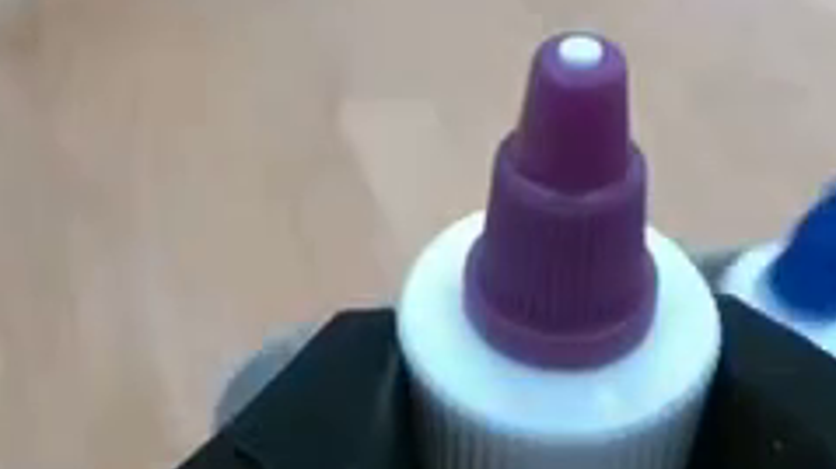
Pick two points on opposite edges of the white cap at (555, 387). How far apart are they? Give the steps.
Physical size ≈ 2.3 cm
Opposite edges: (412, 373), (700, 402)
Apparent size = √((700 - 412)² + (402 - 373)²) = 289 px
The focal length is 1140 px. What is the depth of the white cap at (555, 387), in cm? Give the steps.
Distance = focal length · physical size / apparent size = 1140 · 2.3 / 289 = 9.1 cm
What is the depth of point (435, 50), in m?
0.43
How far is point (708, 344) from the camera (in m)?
0.09
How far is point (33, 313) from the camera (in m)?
0.30
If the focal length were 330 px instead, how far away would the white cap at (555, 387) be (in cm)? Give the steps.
Distance = focal length · physical size / apparent size = 330 · 2.3 / 289 = 2.6 cm
